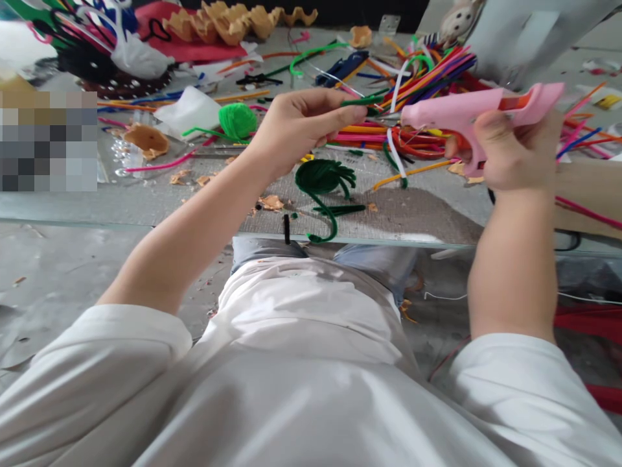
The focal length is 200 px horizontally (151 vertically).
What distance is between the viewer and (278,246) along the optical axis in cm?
53.8

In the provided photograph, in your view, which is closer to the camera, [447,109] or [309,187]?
[447,109]

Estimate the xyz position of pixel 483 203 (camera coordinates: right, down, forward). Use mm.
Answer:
(253, -59, 299)

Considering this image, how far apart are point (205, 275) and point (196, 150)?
1.004 m

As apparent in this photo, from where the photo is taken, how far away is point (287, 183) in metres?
0.305

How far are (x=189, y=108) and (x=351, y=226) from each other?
0.378 meters

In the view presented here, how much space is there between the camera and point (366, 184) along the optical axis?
30.7 cm

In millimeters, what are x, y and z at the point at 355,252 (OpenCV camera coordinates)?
(120, 67, 549)

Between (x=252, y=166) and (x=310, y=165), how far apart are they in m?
0.083

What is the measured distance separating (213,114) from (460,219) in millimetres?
441

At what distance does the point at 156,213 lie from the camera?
0.276 metres

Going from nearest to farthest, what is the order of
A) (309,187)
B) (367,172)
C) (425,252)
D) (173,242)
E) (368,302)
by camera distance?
(173,242), (309,187), (367,172), (368,302), (425,252)

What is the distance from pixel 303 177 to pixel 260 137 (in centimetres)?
7.1

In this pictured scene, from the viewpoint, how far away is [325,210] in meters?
0.262

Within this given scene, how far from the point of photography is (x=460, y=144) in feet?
0.676

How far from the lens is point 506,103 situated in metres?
0.156

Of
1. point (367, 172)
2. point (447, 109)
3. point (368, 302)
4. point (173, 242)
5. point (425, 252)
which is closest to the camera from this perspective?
point (447, 109)

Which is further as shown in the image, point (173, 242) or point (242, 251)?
point (242, 251)

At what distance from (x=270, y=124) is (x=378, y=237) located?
20.4 cm

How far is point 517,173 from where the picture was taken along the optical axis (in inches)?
7.11

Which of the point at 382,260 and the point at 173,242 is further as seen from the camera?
the point at 382,260

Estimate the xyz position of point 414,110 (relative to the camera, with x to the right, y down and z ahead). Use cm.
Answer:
(9.1, -14.4, 18.1)

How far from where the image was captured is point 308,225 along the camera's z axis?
27.0 cm
